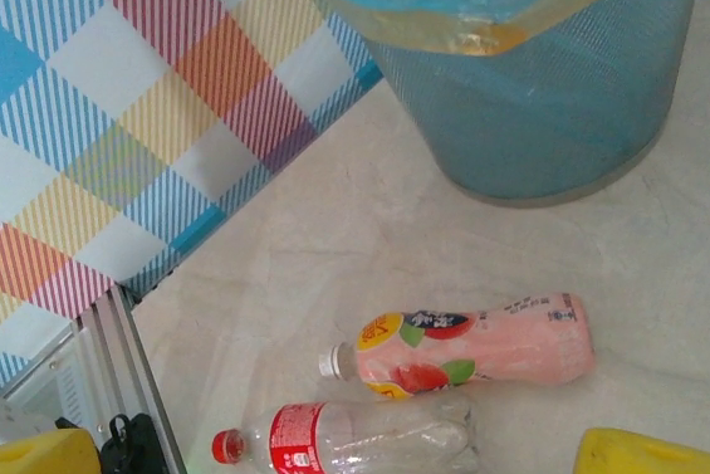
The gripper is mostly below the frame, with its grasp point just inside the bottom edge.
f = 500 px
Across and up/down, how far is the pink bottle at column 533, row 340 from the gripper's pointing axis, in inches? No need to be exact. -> You'd move 5 in right and 5 in down.
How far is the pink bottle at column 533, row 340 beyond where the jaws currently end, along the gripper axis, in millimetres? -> About 214 mm.
